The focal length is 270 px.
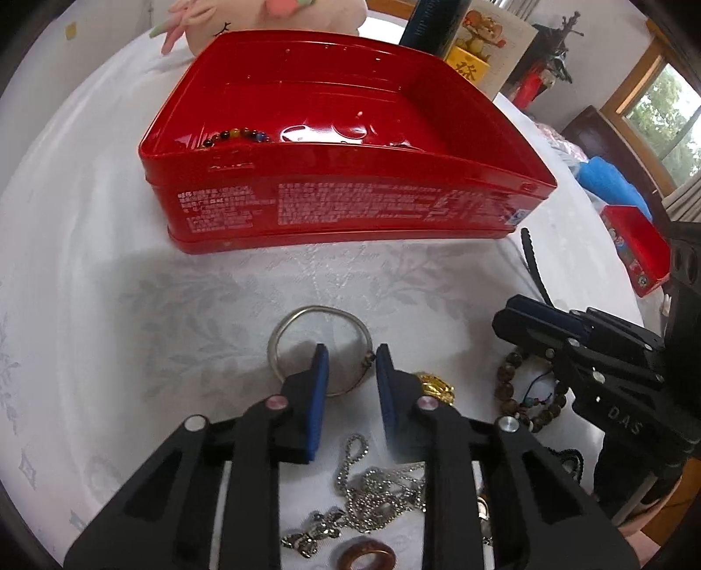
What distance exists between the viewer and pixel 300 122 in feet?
0.653

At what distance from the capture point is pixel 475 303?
16.2 centimetres

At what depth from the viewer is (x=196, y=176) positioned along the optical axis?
85mm

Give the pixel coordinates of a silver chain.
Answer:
(377, 487)

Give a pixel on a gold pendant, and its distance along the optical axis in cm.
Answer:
(436, 388), 12.5 cm

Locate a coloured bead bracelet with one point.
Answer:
(239, 134)

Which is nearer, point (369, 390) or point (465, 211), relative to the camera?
point (369, 390)

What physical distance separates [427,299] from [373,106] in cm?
22.0

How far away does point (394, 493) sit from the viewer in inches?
4.10

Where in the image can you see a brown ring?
(368,557)

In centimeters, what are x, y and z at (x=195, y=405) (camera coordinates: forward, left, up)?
(10.1, 7.2, -5.4)

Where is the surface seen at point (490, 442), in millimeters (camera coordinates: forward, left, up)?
(63, -41, -45)

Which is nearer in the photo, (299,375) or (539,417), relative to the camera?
(299,375)

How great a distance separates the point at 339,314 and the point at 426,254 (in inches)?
2.82

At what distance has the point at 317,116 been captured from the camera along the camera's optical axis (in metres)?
0.209

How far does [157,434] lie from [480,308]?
0.199 metres

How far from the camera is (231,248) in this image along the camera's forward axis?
13.5 centimetres

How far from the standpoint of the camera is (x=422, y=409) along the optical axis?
0.074 metres

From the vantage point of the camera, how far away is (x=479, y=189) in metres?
0.131

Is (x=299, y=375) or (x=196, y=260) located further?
(x=196, y=260)

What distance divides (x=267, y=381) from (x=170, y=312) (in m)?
0.062

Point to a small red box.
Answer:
[635, 246]

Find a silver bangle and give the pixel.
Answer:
[320, 310]
